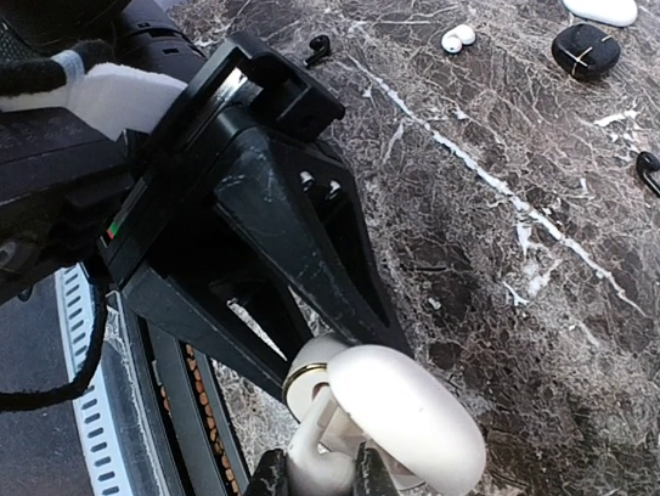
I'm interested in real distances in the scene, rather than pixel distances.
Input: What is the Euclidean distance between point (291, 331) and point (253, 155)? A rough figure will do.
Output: Around 3 inches.
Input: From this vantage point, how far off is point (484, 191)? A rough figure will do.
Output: Approximately 10 inches.
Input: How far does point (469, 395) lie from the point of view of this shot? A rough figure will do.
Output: It's 8 inches away.
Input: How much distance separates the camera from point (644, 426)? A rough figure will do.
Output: That's 7 inches.
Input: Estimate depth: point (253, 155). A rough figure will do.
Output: I'd estimate 4 inches.
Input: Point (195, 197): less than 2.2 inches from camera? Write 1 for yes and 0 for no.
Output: 0
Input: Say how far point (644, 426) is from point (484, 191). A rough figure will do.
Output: It's about 7 inches.
